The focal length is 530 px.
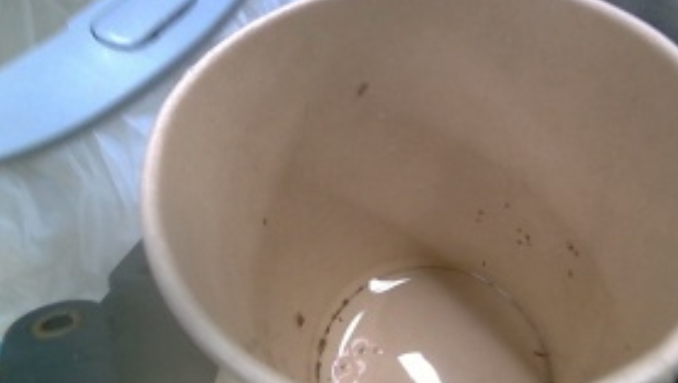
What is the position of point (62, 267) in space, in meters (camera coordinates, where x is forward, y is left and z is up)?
(0.201, 0.102, -0.028)

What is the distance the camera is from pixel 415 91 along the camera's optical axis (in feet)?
0.38

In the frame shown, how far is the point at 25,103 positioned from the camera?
162 mm

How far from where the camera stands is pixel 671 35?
157.1 cm

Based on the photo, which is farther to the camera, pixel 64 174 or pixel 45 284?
pixel 45 284

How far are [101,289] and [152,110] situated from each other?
83mm

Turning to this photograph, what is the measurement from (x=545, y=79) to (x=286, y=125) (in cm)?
5.0

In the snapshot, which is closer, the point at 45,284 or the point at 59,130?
the point at 59,130

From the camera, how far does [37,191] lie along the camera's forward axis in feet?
0.56

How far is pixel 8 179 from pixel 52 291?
6.6cm

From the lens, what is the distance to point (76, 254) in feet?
0.64

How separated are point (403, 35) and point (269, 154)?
3.5 centimetres

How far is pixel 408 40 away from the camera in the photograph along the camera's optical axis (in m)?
0.10

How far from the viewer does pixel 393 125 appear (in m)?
0.12

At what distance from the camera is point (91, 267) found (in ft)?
0.67

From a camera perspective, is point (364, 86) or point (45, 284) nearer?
point (364, 86)

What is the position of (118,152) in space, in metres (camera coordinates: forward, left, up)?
(0.173, 0.070, 0.013)

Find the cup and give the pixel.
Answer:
(447,215)
